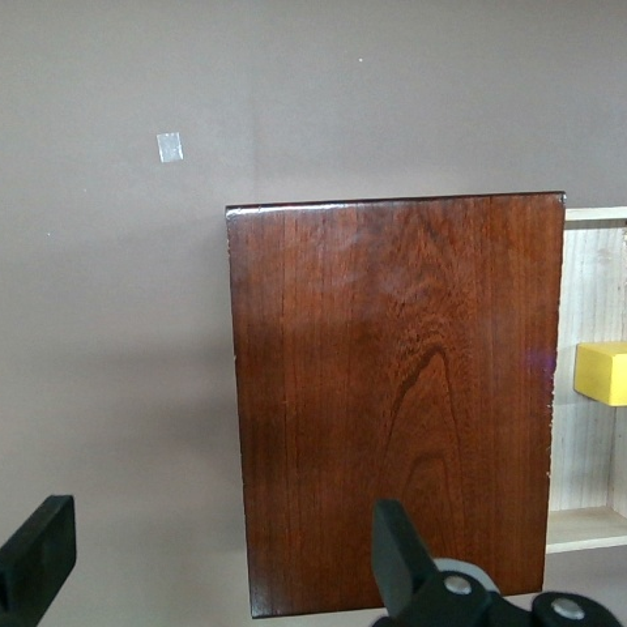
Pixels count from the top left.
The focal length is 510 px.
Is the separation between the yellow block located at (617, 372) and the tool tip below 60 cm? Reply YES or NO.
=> YES
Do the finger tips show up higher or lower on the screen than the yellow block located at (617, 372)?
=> lower
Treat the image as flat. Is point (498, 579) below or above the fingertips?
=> below
